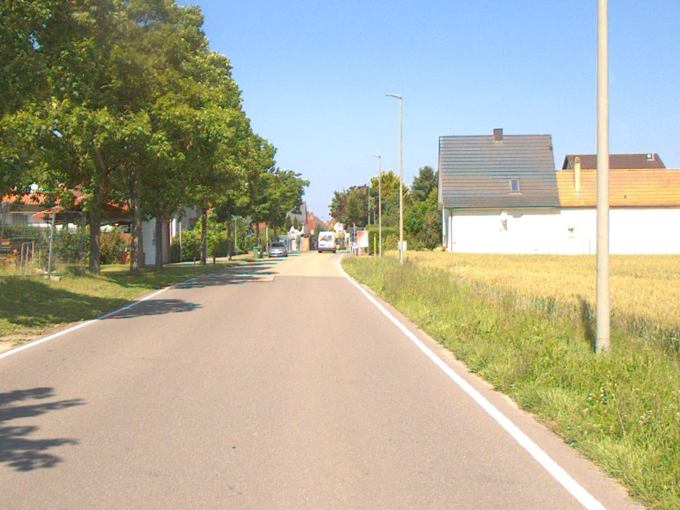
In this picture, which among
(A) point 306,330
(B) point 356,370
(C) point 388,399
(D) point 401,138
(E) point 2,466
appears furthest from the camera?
(D) point 401,138

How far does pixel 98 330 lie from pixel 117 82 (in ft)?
49.6

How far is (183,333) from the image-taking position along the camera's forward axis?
1585cm

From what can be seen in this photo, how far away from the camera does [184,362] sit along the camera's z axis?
11964mm

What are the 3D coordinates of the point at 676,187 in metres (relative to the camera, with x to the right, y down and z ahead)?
(27.46, -5.26, 79.29)

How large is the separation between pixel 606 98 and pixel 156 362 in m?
6.26

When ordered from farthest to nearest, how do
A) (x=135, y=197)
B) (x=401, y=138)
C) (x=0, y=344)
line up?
(x=401, y=138)
(x=135, y=197)
(x=0, y=344)

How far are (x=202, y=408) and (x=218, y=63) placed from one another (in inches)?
1498

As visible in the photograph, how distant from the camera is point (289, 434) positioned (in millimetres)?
7612

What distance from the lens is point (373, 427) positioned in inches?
315

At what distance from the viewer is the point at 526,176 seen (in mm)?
80201

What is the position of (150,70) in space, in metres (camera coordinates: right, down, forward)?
(-5.62, -5.21, 28.41)

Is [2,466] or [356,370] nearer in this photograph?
[2,466]

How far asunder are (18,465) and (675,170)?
79.9 meters

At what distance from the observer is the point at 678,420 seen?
7127 mm

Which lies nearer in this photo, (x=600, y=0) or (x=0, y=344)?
(x=600, y=0)

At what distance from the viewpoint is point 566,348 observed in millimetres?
12612

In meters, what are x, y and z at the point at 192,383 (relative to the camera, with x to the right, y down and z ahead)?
(-1.60, 1.33, 10.44)

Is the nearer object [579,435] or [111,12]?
[579,435]

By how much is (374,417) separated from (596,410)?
1892mm

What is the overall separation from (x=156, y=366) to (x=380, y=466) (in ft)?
18.2

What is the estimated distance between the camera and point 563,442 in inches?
292

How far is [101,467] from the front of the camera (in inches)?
258
